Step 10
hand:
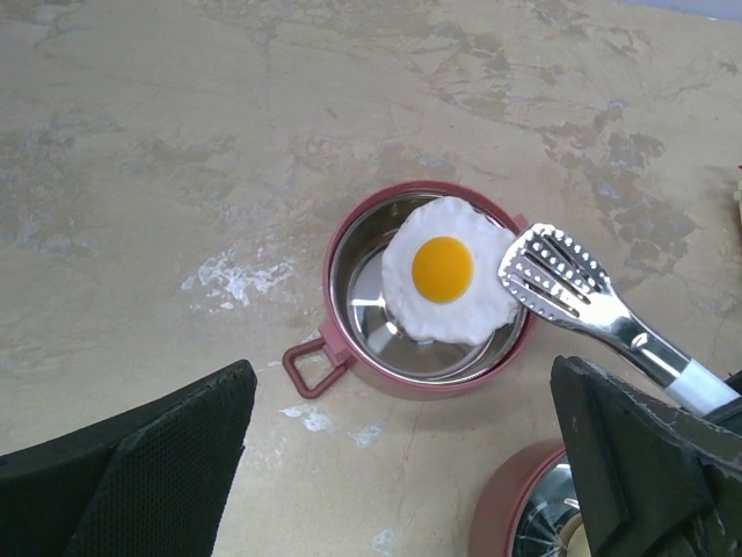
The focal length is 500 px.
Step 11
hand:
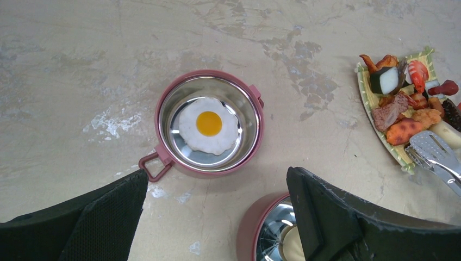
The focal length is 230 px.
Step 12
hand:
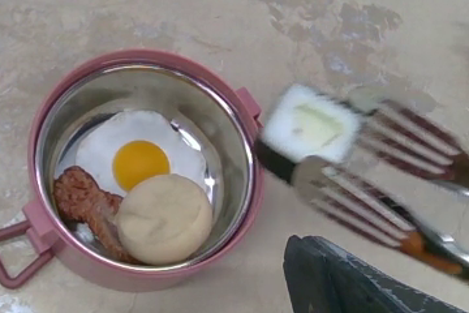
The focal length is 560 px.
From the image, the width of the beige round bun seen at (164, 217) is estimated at 5.8cm.
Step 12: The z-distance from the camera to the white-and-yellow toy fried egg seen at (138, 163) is 38.5cm.
